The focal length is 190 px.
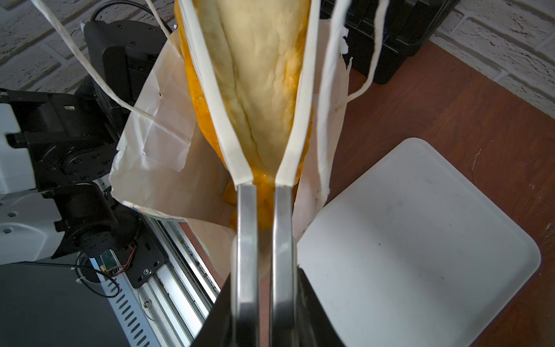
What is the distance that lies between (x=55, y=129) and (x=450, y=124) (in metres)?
0.616

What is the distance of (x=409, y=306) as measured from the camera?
0.314 meters

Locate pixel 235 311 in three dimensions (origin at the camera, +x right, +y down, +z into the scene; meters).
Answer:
(-0.011, 0.046, 0.067)

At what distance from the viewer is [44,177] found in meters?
0.178

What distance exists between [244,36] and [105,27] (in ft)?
0.574

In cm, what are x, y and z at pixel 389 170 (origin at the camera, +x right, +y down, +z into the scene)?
(23.8, 0.0, 38.0)

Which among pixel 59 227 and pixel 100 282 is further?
pixel 100 282

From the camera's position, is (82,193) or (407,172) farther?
(407,172)

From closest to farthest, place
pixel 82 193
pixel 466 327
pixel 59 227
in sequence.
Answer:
pixel 59 227, pixel 82 193, pixel 466 327

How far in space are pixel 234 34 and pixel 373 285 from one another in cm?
38.7

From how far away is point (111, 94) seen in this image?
0.543 feet

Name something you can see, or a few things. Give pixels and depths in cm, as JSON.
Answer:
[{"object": "large flour-dusted loaf", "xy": [258, 75], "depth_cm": 8.3}, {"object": "white tray", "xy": [420, 225], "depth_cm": 34.8}]

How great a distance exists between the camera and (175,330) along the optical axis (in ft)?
1.061

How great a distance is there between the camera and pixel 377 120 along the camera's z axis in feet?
1.367

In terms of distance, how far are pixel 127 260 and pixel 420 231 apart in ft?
1.720

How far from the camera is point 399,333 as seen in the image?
1.001 feet

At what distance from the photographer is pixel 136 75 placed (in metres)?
0.181

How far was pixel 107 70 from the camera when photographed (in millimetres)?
165
